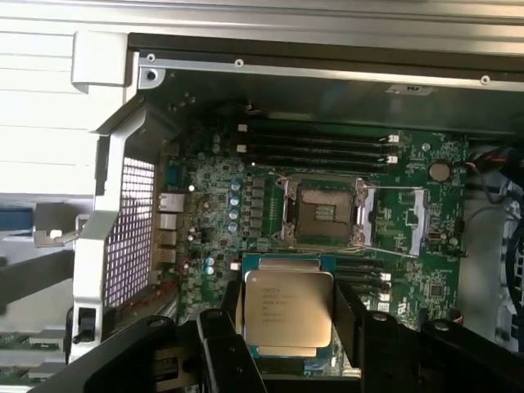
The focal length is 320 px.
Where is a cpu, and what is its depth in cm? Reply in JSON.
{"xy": [288, 318], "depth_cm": 14.4}
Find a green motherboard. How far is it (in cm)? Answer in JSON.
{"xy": [426, 271], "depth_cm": 33.4}
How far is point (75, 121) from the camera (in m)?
0.35
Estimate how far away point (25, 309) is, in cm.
35.1
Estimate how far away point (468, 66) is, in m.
0.18
